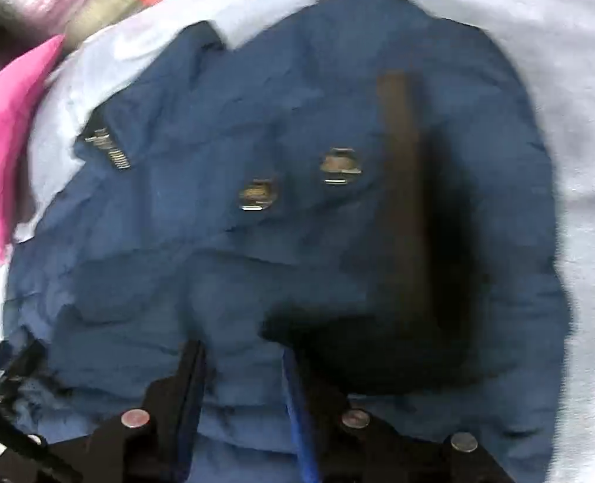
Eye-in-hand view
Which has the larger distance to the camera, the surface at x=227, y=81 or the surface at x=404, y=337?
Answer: surface at x=227, y=81
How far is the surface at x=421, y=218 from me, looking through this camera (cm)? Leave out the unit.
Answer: 12.2
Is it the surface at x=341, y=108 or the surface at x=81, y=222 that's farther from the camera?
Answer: surface at x=81, y=222
